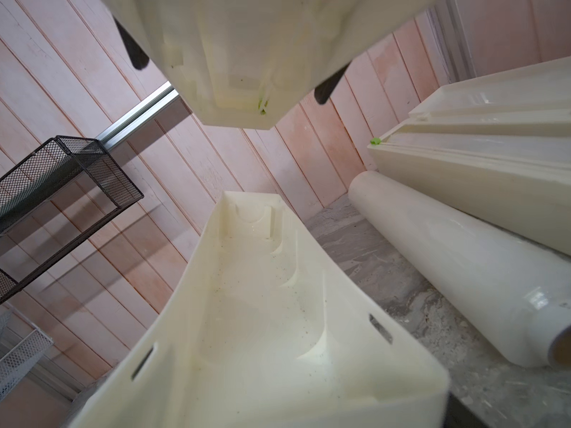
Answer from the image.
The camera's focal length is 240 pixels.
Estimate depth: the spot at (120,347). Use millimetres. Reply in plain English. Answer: In camera coordinates, the spot at (120,347) has a depth of 565 mm.
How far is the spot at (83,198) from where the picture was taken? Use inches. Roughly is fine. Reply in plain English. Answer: The spot at (83,198) appears at a camera distance of 20 in.
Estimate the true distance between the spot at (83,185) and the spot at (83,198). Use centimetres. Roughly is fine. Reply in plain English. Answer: The distance of the spot at (83,185) from the spot at (83,198) is about 3 cm.
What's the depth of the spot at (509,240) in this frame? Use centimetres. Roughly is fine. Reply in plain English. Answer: The spot at (509,240) appears at a camera distance of 18 cm.
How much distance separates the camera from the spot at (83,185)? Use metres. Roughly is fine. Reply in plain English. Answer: The spot at (83,185) sits 0.50 m from the camera.
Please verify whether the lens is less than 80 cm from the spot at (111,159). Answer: yep
